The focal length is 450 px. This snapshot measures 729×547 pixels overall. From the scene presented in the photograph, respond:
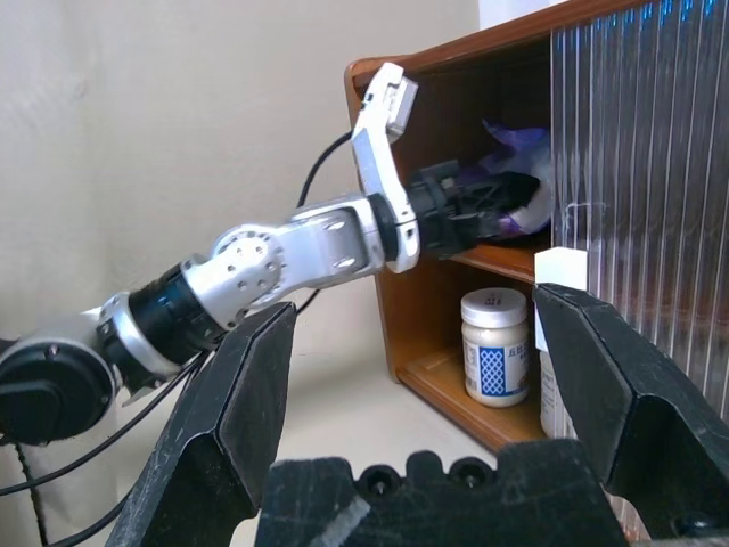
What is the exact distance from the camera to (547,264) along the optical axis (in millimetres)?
259

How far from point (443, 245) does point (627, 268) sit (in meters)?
0.117

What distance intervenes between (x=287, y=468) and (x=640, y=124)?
0.717 feet

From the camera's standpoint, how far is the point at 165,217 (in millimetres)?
657

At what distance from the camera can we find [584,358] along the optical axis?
8.1 centimetres

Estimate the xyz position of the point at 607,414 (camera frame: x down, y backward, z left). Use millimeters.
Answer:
(23, -73, -41)

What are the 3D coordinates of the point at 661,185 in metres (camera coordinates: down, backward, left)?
(-0.040, -0.201, -0.137)

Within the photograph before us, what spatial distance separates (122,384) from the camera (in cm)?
28.2

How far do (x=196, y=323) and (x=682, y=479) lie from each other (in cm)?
26.1

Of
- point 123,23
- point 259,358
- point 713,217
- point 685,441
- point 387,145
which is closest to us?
point 685,441

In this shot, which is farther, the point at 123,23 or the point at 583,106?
the point at 123,23

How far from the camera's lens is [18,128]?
55.8cm

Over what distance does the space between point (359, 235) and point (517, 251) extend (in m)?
0.114

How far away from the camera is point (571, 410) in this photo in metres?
0.087

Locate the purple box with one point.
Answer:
(519, 143)

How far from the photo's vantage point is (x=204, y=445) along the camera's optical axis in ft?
0.217

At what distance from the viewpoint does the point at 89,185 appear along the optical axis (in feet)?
1.989

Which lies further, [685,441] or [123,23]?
[123,23]
